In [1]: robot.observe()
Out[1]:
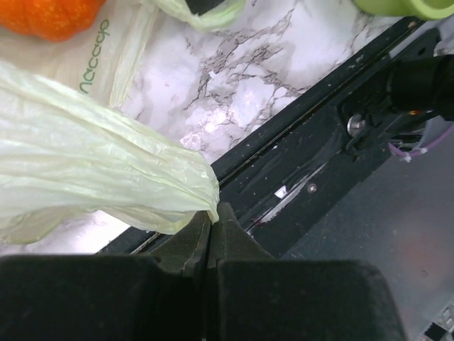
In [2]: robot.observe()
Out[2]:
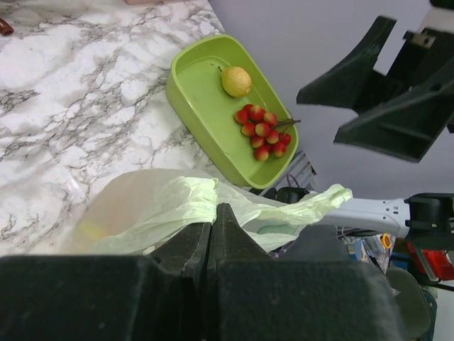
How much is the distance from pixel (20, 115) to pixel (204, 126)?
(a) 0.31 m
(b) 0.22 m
a
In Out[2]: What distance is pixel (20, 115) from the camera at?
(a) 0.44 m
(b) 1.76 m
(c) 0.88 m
a
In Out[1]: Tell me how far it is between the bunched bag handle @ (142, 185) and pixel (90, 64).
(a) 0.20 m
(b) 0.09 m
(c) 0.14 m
c
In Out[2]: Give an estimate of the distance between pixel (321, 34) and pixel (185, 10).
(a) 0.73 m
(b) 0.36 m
b
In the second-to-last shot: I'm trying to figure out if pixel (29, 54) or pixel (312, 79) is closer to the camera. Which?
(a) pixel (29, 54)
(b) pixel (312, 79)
a
